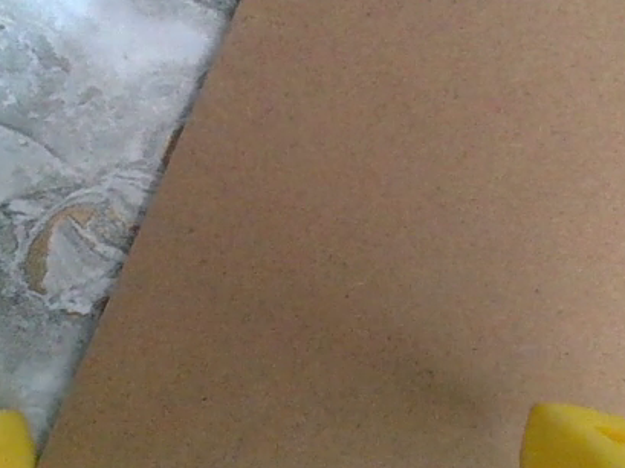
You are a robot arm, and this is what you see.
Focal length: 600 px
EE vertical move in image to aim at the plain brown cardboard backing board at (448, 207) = up
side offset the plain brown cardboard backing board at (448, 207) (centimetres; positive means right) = +3.2
